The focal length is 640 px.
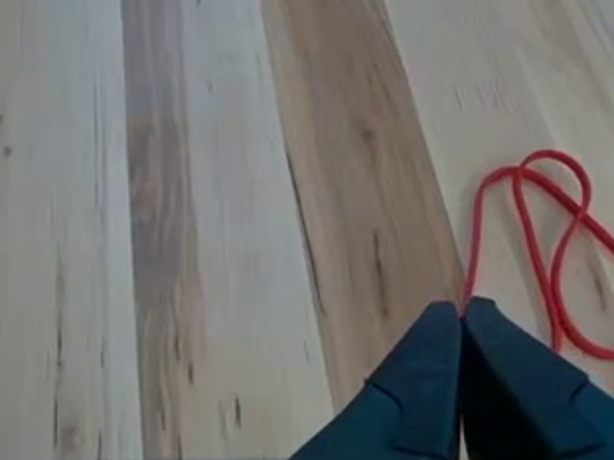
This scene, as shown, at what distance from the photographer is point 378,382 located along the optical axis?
0.073 metres

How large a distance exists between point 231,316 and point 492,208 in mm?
83

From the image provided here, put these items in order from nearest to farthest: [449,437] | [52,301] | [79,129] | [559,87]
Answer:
[449,437] < [52,301] < [79,129] < [559,87]

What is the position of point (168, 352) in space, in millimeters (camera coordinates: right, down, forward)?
(-33, 30, 163)

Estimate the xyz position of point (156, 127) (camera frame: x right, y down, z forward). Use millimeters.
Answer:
(-42, -30, 194)

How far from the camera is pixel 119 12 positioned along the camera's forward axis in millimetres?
214

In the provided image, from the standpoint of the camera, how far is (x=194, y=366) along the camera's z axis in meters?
0.162

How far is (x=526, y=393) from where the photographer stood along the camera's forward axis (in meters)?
0.068

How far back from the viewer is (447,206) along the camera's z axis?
0.619ft

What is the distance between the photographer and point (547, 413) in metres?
0.063

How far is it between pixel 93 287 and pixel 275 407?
0.180ft

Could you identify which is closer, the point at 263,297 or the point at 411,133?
the point at 263,297

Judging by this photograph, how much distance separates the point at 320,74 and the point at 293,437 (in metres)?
0.114

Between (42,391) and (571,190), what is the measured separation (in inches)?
6.16

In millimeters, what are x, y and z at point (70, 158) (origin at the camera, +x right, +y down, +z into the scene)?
(-64, -20, 187)

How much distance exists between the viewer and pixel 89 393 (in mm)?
158

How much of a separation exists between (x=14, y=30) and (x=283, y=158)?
0.091 meters

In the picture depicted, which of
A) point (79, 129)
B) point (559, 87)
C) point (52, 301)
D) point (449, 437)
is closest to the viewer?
point (449, 437)

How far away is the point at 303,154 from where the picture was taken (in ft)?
0.634

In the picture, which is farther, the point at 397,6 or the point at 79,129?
the point at 397,6

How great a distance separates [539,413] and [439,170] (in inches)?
5.39

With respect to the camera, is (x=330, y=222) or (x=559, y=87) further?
(x=559, y=87)

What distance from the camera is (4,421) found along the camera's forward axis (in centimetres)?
15.4
